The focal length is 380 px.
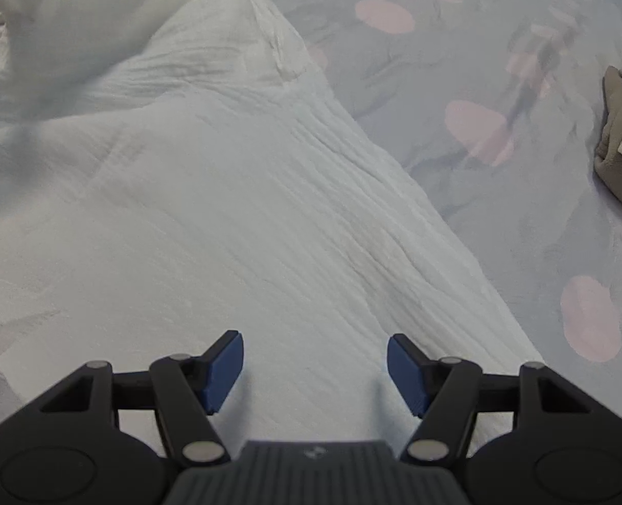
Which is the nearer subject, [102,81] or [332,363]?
[332,363]

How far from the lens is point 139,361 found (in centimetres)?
18.7

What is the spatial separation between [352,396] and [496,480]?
0.484 ft

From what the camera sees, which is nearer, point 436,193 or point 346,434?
point 346,434

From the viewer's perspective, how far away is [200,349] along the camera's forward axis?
0.194 metres

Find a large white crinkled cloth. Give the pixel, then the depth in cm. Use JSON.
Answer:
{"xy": [201, 191], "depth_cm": 23.7}

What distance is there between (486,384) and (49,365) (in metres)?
0.221

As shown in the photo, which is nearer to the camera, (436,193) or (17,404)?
(17,404)

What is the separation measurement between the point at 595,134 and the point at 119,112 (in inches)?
18.27

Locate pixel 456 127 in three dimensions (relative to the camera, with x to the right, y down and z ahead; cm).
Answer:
(12.1, -10.3, 28.7)

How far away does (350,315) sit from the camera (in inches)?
8.19

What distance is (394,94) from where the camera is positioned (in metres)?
0.295

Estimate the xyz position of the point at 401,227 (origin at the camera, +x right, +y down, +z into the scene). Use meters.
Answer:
(0.058, -0.016, 0.238)

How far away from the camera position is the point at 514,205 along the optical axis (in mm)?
258

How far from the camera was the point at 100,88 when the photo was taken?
271 millimetres

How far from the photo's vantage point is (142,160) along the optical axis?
9.59 inches

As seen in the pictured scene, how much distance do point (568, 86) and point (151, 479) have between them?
505 mm

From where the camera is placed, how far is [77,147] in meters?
0.243
